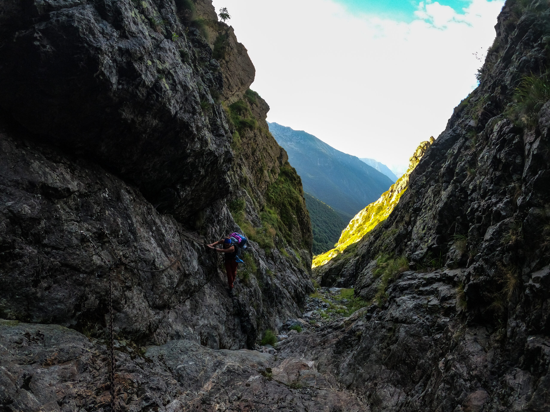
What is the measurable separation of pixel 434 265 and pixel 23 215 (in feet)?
40.0

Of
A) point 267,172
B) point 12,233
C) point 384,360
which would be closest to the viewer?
point 12,233

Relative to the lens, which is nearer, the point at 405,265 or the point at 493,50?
the point at 405,265

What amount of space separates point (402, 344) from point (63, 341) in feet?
24.7

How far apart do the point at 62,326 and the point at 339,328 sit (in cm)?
884

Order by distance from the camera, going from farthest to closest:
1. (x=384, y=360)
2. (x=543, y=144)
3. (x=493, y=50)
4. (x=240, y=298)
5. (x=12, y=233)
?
(x=493, y=50) > (x=240, y=298) > (x=384, y=360) > (x=543, y=144) > (x=12, y=233)

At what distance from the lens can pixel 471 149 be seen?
44.3ft

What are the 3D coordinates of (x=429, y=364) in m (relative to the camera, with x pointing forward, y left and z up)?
(6.36, -3.53, -3.64)

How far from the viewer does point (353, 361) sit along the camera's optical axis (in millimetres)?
7977

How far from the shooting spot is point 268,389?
629cm

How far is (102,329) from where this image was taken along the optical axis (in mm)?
5688

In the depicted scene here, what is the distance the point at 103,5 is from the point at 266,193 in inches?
1146

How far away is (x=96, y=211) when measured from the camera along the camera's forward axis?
6496 millimetres

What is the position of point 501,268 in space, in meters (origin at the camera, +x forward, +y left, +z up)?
(5.79, -4.72, -1.31)

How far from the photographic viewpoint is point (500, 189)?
8.00m

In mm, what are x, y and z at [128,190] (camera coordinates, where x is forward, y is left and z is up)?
(7859, 4132, 452)

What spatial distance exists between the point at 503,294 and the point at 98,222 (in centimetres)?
891

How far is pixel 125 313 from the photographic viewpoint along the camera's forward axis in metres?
6.25

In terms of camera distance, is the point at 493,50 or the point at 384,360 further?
the point at 493,50

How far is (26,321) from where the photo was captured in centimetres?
479

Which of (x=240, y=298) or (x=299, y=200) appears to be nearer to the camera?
(x=240, y=298)

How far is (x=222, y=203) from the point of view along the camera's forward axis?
13.8 meters

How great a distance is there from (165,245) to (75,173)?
3.14 meters
